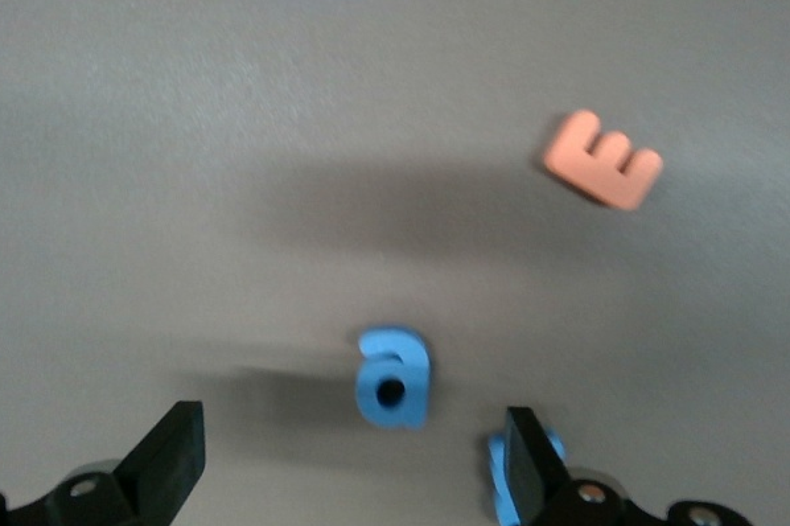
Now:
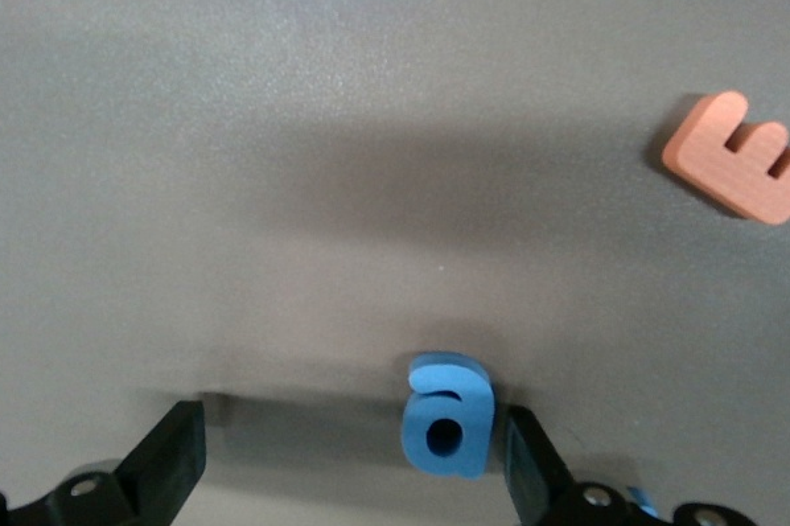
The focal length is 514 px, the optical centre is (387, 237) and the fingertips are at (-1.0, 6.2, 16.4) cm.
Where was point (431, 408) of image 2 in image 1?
[378, 370]
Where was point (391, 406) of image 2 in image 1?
[347, 372]
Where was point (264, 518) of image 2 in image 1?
[250, 481]
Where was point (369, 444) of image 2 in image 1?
[331, 405]
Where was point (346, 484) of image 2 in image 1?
[318, 445]
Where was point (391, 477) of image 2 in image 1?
[353, 436]
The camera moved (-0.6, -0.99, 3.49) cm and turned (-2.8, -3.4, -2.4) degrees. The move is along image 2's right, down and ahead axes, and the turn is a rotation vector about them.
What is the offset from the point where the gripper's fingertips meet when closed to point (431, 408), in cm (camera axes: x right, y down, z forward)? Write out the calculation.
Match in image 1: (378, 370)
Lens distortion: small
Without the rotation = (378, 370) rotated by (2.8, 3.4, 2.4) degrees = (403, 344)
Disparity in y = 344 − 408 = -64 px
Pixels from centre = 344 − 237 = 107 px
Depth = (focal length × move down − pixels from centre × move ahead) ÷ disparity = (514 × (-0.99) − 107 × 3.49) ÷ (-64) = (-508.86 − 373.43) ÷ (-64) = -882.29 ÷ (-64) = 13.8 cm
Right of the camera = (x − centre x) × depth ÷ focal length = (431 − 387) × 13.8 ÷ 514 = 1.2 cm
Down from the camera = (y − centre y) × depth ÷ focal length = (408 − 237) × 13.8 ÷ 514 = 4.6 cm
Offset = (right, down, depth) − fingertips = (1.2, 4.6, 13.8) − (-1.0, 6.2, 16.4) = (2.2, -1.6, -2.6) cm
Is that point where the fingertips would close? maybe
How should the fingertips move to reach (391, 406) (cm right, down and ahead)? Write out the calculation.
Match in image 1: (347, 372)
Lens distortion: small
Without the rotation = (347, 372) rotated by (2.8, 3.4, 2.4) degrees = (373, 344)
Disparity in y = 344 − 406 = -62 px
Pixels from centre = 344 − 237 = 107 px
Depth = (focal length × move down − pixels from centre × move ahead) ÷ disparity = (514 × (-0.99) − 107 × 3.49) ÷ (-62) = (-508.86 − 373.43) ÷ (-62) = -882.29 ÷ (-62) = 14.2 cm
Right of the camera = (x − centre x) × depth ÷ focal length = (391 − 387) × 14.2 ÷ 514 = 0.1 cm
Down from the camera = (y − centre y) × depth ÷ focal length = (406 − 237) × 14.2 ÷ 514 = 4.7 cm
Offset = (right, down, depth) − fingertips = (0.1, 4.7, 14.2) − (-1.0, 6.2, 16.4) = (1.1, -1.5, -2.2) cm
Is that point where the fingertips would close? maybe
